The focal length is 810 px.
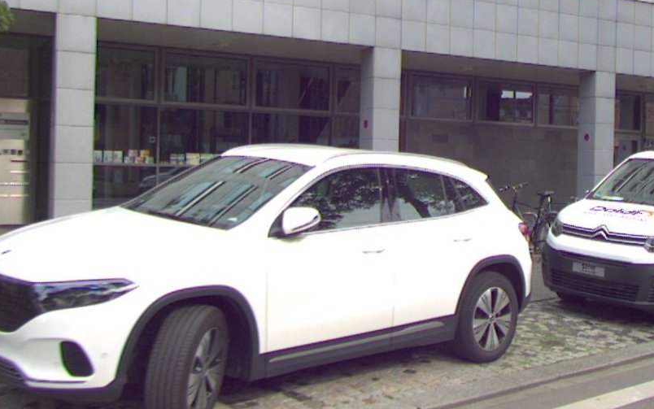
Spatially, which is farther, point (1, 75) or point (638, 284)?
point (1, 75)

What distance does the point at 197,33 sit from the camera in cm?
1564

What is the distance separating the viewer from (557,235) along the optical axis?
854 centimetres

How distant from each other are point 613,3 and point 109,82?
52.5 ft

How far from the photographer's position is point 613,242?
7.98 meters

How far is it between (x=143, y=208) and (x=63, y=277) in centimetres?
112

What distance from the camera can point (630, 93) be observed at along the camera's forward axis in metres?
25.0

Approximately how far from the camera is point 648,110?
22826mm

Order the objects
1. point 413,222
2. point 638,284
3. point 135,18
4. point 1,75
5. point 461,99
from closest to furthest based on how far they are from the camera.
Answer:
point 413,222 → point 638,284 → point 135,18 → point 1,75 → point 461,99

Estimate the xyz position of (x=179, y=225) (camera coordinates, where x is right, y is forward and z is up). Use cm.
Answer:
(-88, 495, -12)

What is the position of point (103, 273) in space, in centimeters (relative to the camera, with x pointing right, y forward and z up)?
(-119, 445, -36)

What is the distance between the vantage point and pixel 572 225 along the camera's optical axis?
8.43 meters

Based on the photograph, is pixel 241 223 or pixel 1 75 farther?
pixel 1 75

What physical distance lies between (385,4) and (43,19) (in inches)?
254

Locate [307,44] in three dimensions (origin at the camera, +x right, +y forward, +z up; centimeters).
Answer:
(-37, 1657, 318)

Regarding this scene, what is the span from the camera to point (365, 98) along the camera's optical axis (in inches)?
650

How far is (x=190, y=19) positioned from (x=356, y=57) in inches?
189

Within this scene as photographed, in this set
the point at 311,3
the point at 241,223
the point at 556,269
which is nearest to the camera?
the point at 241,223

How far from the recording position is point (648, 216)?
312 inches

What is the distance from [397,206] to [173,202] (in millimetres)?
1577

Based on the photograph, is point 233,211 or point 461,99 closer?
point 233,211

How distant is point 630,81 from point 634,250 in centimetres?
1526

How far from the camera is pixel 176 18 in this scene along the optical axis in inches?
567
